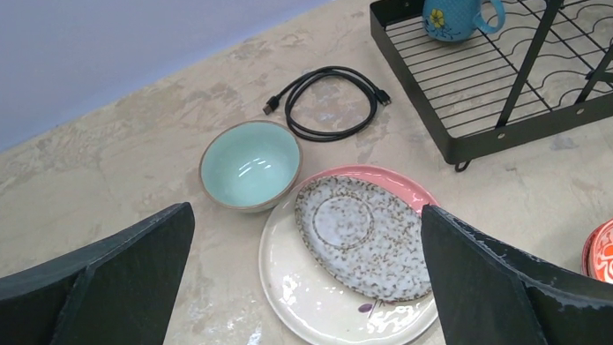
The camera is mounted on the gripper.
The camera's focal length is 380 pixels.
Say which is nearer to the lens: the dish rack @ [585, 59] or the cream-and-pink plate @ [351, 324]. The cream-and-pink plate is nearer.
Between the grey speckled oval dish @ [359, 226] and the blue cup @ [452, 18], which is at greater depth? The blue cup, it's more distant.
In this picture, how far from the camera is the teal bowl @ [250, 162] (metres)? Roughly 0.468 metres.
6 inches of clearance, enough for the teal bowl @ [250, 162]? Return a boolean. true
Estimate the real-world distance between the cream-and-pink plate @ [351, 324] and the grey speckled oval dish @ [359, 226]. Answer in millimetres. approx 101 millimetres
